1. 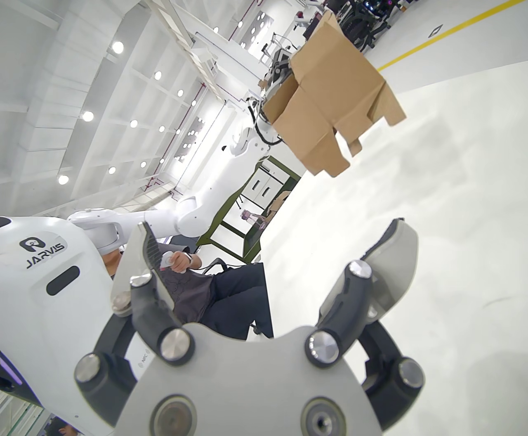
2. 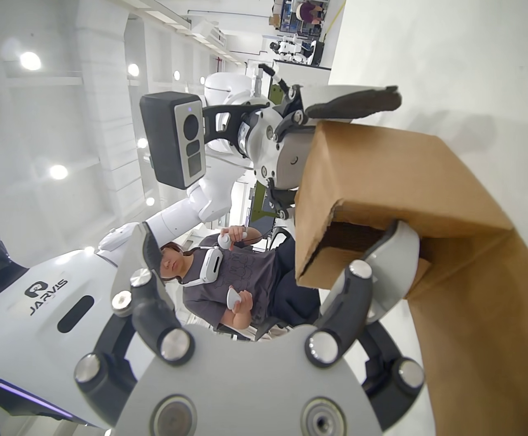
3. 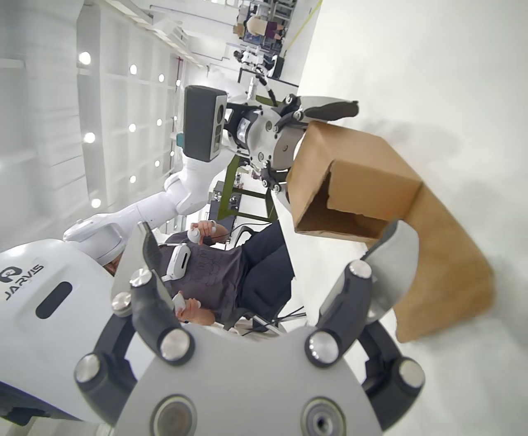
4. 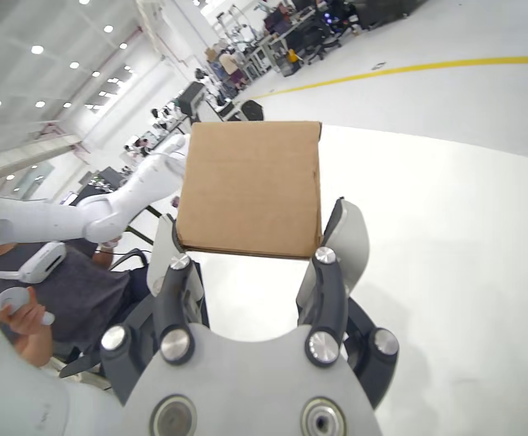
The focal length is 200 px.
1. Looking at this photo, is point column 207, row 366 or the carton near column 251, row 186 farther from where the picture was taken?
the carton near column 251, row 186
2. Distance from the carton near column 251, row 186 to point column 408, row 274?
~0.282 m
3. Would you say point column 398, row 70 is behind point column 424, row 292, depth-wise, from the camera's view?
yes
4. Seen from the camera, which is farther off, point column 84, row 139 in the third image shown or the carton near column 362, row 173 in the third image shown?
point column 84, row 139 in the third image shown
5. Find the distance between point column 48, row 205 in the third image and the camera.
~3.616 m
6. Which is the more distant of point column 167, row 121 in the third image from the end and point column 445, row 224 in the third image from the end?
point column 167, row 121 in the third image from the end
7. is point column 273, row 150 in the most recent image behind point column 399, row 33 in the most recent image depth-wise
no
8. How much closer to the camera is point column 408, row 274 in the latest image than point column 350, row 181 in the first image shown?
0.187 m
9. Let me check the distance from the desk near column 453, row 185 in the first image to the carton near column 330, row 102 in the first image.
~0.195 m
